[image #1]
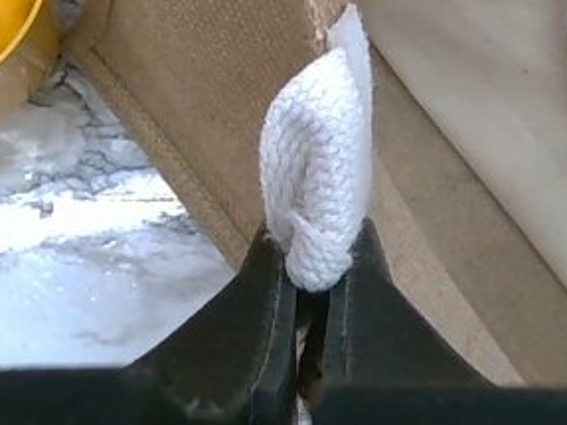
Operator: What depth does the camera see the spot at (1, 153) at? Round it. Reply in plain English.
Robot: Approximately 14 in.
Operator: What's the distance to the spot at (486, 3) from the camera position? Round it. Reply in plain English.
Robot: 12 in.
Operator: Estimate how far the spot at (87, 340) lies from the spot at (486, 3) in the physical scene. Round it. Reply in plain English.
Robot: ~9 in
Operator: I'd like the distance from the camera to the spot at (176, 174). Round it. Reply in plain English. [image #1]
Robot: Somewhere near 14 in.
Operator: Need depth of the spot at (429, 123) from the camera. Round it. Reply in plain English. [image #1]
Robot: 15 in from the camera.
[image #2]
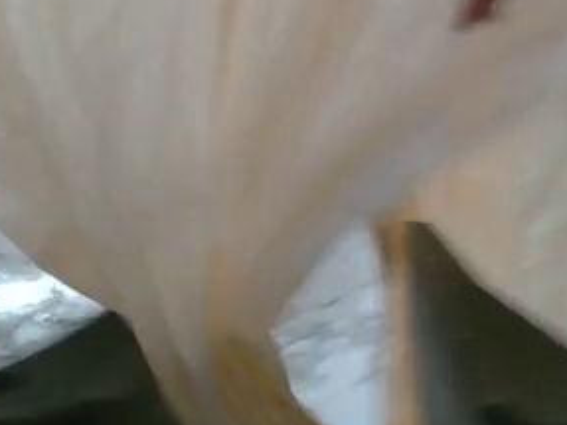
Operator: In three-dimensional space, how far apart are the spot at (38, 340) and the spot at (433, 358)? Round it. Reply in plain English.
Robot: Approximately 12 in.
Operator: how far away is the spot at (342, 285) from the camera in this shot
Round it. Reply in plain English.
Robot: About 15 in from the camera.
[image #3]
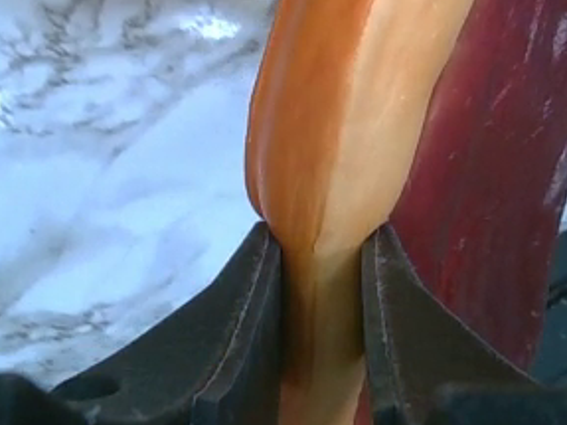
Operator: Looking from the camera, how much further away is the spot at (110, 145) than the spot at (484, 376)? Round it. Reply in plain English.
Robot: About 12 in.
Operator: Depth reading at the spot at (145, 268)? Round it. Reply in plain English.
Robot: The camera is 15 in from the spot at (145, 268).
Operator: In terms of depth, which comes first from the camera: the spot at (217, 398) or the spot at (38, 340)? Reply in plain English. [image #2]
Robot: Going with the spot at (217, 398).
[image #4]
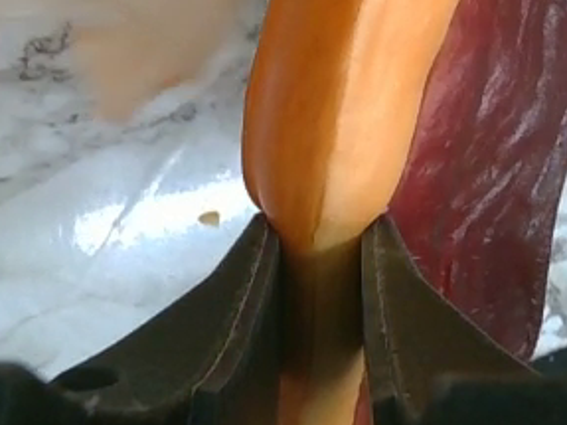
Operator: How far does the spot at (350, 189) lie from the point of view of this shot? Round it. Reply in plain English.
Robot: Looks like 5 in.
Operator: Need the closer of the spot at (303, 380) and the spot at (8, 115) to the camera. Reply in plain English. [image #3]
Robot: The spot at (303, 380), it seems.
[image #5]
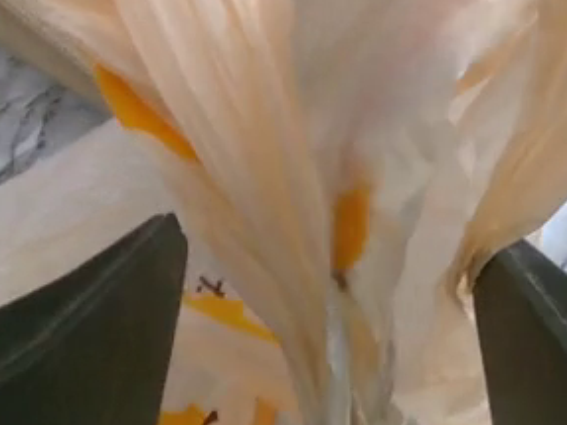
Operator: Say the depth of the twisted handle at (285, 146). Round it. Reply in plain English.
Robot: Roughly 4 in from the viewpoint.
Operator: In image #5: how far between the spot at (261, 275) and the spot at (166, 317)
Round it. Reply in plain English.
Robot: The distance is about 1 in.
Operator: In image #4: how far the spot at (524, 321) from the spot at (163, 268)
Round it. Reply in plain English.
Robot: The distance is about 7 in.
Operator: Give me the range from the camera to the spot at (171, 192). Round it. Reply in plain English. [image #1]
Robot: Approximately 14 in.
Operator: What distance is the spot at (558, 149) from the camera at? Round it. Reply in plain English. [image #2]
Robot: About 16 in.
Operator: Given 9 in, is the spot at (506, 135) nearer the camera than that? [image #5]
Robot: Yes
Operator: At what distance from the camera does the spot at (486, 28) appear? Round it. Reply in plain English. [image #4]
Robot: That's 5 in.
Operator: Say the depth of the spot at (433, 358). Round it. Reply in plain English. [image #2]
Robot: Somewhere near 3 in.
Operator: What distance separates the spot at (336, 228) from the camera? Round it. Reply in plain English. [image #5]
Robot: 4 in, roughly.
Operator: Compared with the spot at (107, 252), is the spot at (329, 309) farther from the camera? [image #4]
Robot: No
